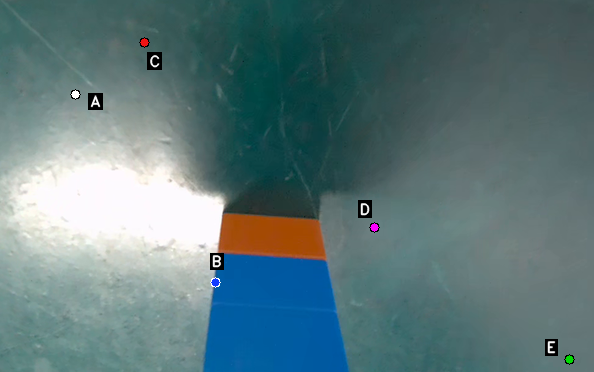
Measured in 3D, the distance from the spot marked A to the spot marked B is 6.3 centimetres.
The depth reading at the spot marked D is 14.1 centimetres.
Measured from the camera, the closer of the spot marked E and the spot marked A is the spot marked A.
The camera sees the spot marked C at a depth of 10.8 centimetres.
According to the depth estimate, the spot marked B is 10.3 centimetres from the camera.
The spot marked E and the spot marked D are 10.7 centimetres apart.
